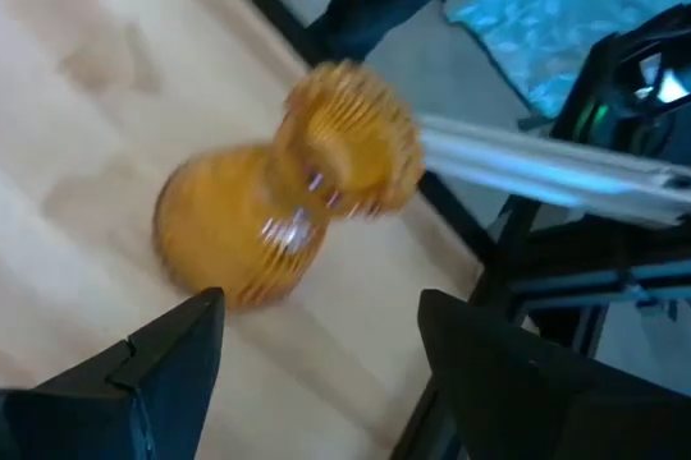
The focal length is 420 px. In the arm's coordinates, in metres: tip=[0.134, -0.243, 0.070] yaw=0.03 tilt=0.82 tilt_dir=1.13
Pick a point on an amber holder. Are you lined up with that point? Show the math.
Amber holder: at (282, 192)
Spot straight below the gripper: (246, 331)
Error right in the picture ≈ -0.011 m, after correcting for the viewing angle (in raw pixels, the point is right of the landing spot)
Error up in the picture ≈ 0.032 m
Picture right, in the arm's axes = (cos(yaw), sin(yaw)) = (cos(0.03), sin(0.03)) = (1.000, 0.030)
Picture up, in the arm's axes = (-sin(yaw), cos(yaw)) = (-0.030, 1.000)
Move = error right · picture right + error up · picture up = -0.011 · (1.000, 0.030) + 0.032 · (-0.030, 1.000) = (-0.012, 0.032) m
New position = tip + move = (0.134, -0.243) + (-0.012, 0.032) = (0.122, -0.211) m
Length of the move = √((-0.012)² + 0.032²) = 0.034 m
Lined up (within 0.02 m)? 0.034 ≥ 0.02, so no
